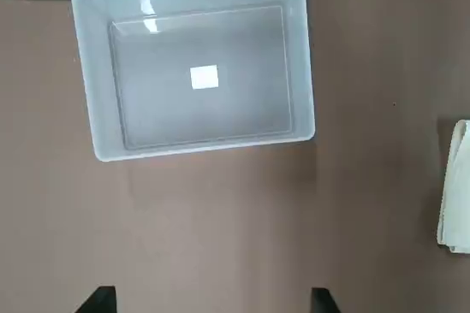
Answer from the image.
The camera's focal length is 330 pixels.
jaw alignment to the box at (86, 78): 20.8 cm to the left and 16.2 cm up
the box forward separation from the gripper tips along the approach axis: 33.4 cm
